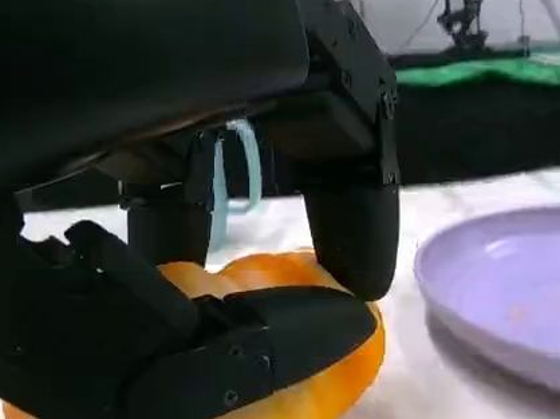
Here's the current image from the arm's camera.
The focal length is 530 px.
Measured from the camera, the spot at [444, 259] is 27.1 cm away.
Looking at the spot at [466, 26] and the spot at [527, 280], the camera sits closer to the spot at [527, 280].
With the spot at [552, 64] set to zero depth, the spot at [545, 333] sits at -56.4 cm.
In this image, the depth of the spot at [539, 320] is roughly 22.8 cm.
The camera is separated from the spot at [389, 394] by 19.4 cm.
